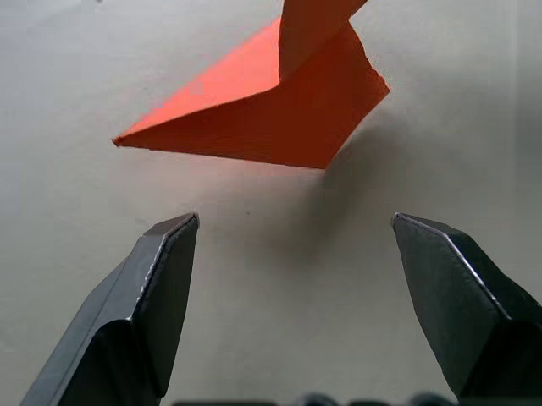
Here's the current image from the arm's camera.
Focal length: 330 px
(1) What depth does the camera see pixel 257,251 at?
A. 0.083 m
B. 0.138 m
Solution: B.
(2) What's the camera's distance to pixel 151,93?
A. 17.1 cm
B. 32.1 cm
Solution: A.
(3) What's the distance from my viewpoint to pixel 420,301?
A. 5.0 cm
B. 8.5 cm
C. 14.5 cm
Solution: B.
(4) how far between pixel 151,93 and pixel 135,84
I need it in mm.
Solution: 10 mm
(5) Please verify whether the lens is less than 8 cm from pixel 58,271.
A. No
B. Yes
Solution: A.
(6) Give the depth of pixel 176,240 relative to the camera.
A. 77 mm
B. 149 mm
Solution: A.
